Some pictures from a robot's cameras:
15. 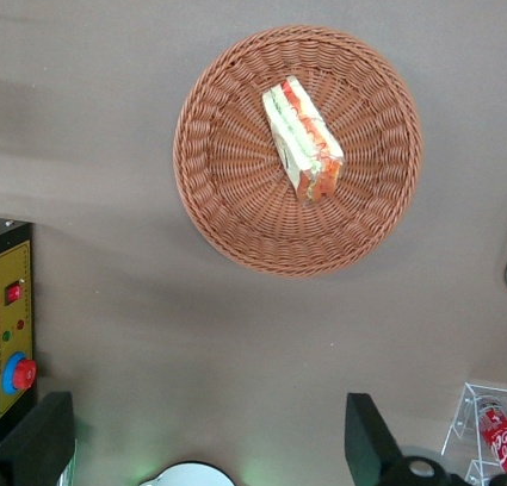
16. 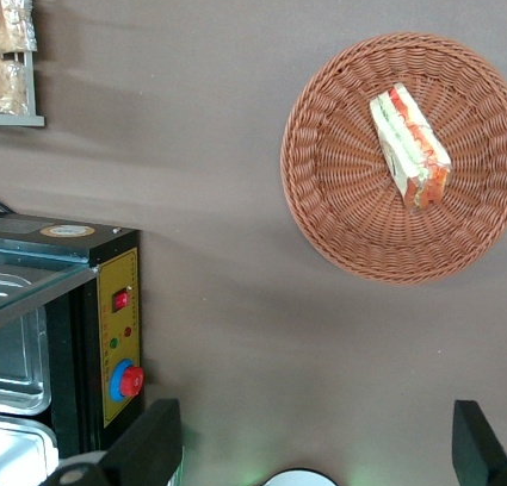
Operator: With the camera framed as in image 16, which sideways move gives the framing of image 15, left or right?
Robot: Right.
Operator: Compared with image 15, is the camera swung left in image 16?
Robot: Yes.
